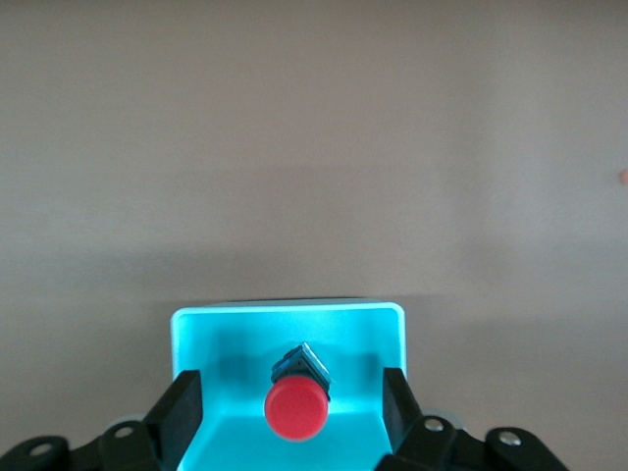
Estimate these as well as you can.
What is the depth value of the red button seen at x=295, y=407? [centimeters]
That's 22.2 centimeters.
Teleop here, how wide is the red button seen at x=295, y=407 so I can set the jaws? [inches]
It measures about 1.4 inches.
